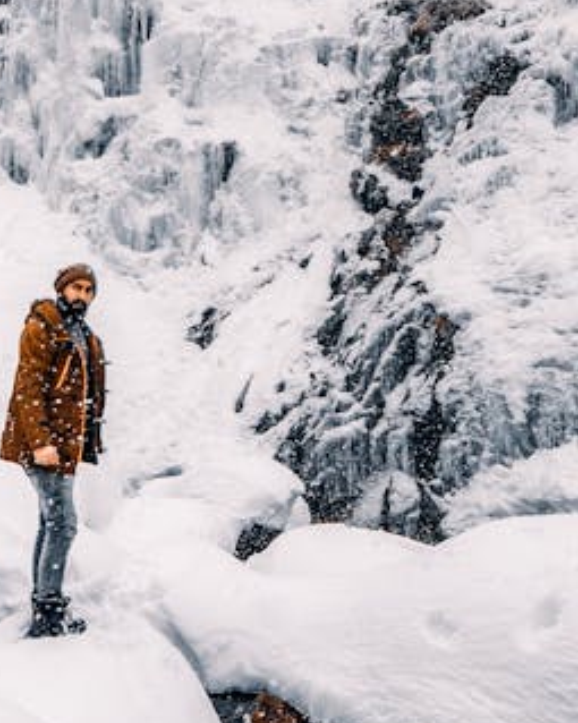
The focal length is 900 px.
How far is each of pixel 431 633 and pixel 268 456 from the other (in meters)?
6.52

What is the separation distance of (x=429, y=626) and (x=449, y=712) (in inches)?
18.3

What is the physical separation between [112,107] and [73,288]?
42.5 ft

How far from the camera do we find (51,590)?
176 inches

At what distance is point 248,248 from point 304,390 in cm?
390

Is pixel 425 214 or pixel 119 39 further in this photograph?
pixel 119 39

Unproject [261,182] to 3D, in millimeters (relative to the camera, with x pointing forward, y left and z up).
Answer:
(14734, 451, 2940)

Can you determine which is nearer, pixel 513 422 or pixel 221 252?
pixel 513 422

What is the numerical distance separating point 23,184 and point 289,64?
5670 millimetres

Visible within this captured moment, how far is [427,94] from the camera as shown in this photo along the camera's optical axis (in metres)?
13.5

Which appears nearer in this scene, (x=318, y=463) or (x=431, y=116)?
(x=318, y=463)

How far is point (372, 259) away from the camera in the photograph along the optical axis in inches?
486

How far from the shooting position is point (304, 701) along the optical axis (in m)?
4.88

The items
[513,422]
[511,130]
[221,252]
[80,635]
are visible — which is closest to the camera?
[80,635]

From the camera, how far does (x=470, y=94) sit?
12.8m

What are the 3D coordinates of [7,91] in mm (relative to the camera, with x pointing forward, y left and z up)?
(17685, 5632, 5408)

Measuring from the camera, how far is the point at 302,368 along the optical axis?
12011mm

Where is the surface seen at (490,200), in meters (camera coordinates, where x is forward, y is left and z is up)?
(11.40, -2.51, 2.02)

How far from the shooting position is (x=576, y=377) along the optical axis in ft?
31.2

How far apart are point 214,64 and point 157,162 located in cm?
201

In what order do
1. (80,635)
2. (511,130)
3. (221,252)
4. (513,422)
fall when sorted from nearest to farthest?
(80,635) → (513,422) → (511,130) → (221,252)

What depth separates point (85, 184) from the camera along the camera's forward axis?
16176mm

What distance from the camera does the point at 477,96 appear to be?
12.7 meters
